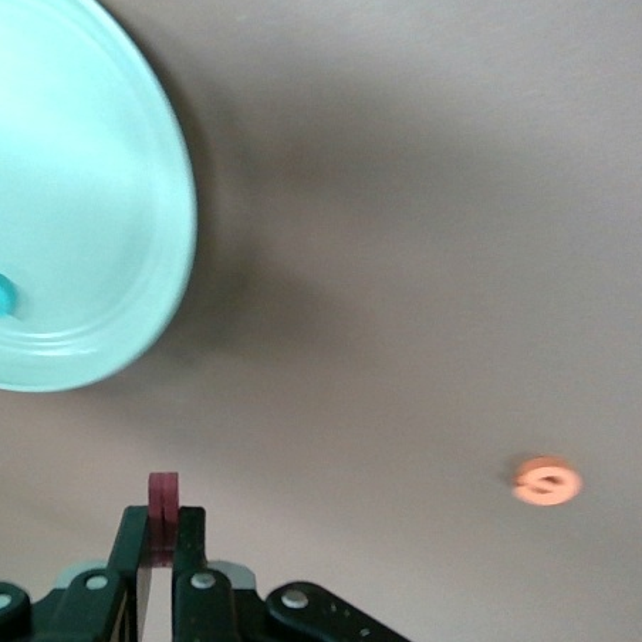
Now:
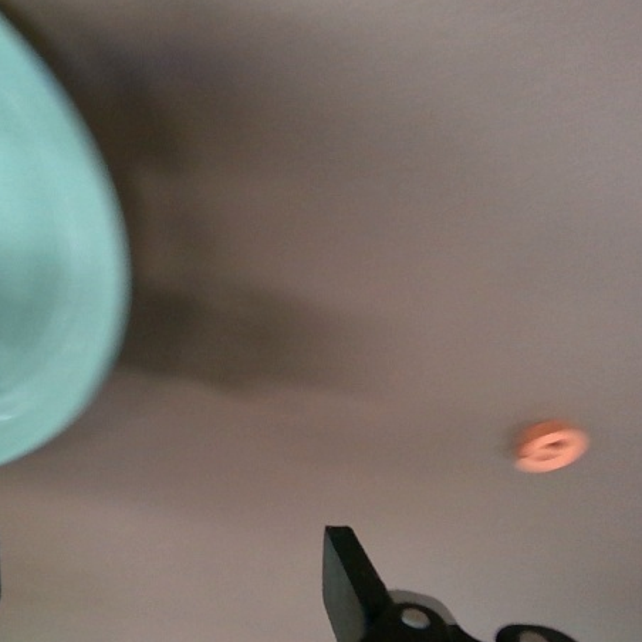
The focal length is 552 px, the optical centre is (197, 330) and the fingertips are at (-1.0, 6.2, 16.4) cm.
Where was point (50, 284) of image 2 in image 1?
[137, 256]
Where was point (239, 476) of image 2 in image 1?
[259, 447]
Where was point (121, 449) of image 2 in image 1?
[164, 403]
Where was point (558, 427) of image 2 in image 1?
[556, 464]
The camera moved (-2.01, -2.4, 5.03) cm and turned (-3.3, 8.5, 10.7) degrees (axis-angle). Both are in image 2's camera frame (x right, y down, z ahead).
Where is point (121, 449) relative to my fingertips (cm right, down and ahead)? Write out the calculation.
Match in image 1: (164, 403)
Lens distortion: small
Without the rotation = (164, 403) rotated by (3.3, -8.5, -10.7) degrees = (93, 385)
Parallax in y = 385 - 449 = -64 px
Pixels from centre = 385 - 330 = 55 px
Depth = (focal length · move down - pixels from centre · move ahead) / parallax = (552 · (-2.4) - 55 · 5.03) / (-64) = (-1324.8 - 276.65) / (-64) = -1601.45 / (-64) = 25.0 cm
Right of the camera = (x - centre x) · depth / focal length = (121 - 197) · 25.0 / 552 = -3.4 cm
Down from the camera = (y - centre y) · depth / focal length = (449 - 330) · 25.0 / 552 = 5.4 cm
Offset = (right, down, depth) - fingertips = (-3.4, 5.4, 25.0) - (-1.0, 6.2, 16.4) = (-2.4, -0.8, 8.6) cm
Between the fingers? no
